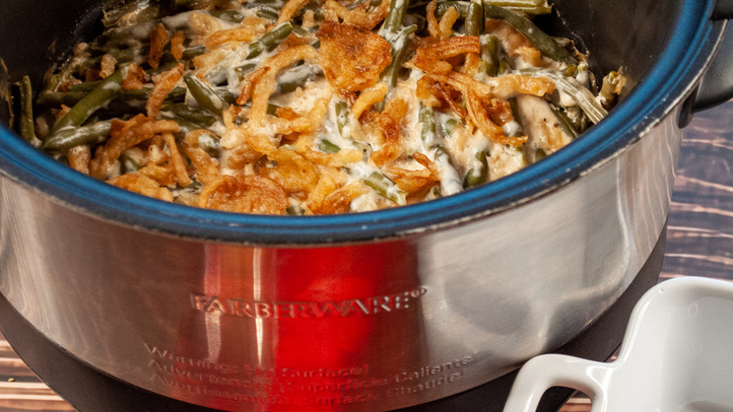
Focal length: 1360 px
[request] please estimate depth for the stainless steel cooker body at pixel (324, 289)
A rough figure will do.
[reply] Maybe 489 mm.
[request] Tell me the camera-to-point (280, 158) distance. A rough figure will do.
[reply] Close to 603 mm.
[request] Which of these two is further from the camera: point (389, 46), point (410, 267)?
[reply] Point (389, 46) is farther.
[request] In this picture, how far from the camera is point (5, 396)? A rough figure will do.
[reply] Close to 664 mm.
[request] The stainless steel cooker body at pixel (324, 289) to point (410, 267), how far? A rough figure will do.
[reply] They're about 32 mm apart.
